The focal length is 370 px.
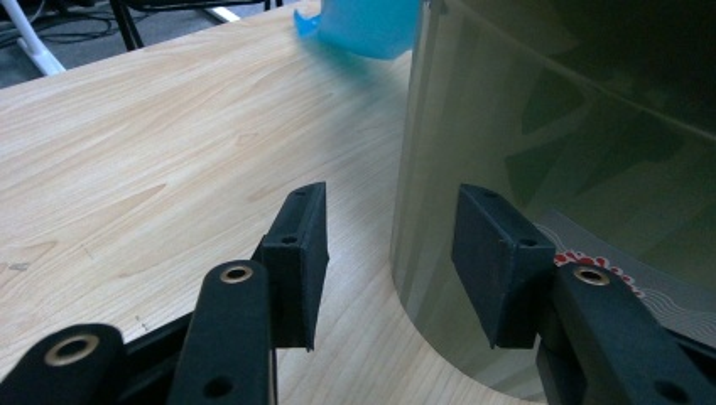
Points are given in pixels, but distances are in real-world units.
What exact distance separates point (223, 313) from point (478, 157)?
3.25 inches

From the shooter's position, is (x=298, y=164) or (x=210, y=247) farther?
(x=298, y=164)

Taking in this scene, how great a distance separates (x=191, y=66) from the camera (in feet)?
1.217

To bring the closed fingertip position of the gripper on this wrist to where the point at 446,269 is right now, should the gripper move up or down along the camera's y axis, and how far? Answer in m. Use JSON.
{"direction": "down", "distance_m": 0.023}

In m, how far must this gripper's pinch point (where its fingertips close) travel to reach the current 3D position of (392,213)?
0.152

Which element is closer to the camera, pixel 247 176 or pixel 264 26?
pixel 247 176

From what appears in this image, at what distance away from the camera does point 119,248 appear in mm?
228

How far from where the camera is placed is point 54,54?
144.6 cm

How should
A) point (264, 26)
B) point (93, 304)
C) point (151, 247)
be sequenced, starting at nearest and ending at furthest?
point (93, 304)
point (151, 247)
point (264, 26)

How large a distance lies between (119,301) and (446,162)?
19.5cm

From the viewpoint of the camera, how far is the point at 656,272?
10.5cm

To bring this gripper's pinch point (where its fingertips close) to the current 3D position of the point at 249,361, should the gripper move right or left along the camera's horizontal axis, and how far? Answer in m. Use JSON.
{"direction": "left", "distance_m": 0.025}

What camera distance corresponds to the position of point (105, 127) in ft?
0.986

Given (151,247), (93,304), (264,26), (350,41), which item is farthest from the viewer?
(264,26)

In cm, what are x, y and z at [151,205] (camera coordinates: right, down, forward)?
(-14.3, 0.1, 25.3)

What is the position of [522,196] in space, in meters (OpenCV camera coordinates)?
(0.046, -0.002, 0.103)

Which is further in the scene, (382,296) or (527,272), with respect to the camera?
(382,296)

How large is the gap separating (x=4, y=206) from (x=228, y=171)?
0.471 ft

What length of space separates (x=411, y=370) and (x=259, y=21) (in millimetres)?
434

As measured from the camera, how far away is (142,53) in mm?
380

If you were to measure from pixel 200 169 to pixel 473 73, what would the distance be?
227 millimetres

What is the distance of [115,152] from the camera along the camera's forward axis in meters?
0.282

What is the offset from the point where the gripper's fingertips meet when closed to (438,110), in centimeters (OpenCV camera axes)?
(1.9, -4.1, 1.9)

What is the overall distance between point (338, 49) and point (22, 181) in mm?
313

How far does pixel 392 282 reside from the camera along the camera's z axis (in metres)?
0.229

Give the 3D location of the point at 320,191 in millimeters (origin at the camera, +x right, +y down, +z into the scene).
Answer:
(-11, -3, 102)

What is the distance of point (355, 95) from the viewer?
36.1 cm
